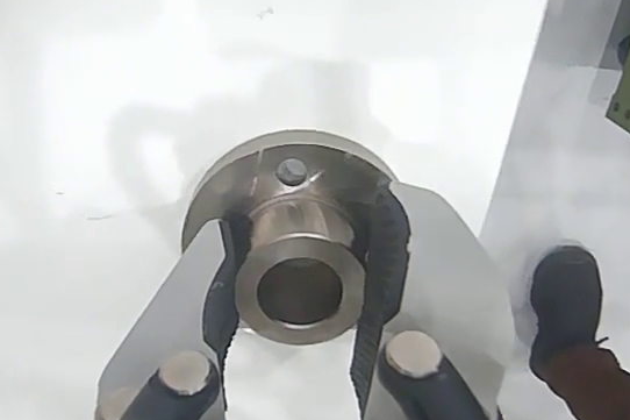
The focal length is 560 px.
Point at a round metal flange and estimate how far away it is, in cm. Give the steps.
Location: (302, 193)
Edge pixels: (257, 332), (304, 130)
Apparent size = sqrt((304 - 257)**2 + (332 - 130)**2) = 207 px
True size ~ 4.5 cm
Depth = focal length * true size / apparent size = 560 * 4.5 / 207 = 12.2 cm
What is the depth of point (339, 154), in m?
0.122
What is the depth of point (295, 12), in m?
0.110
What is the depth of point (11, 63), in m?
0.116
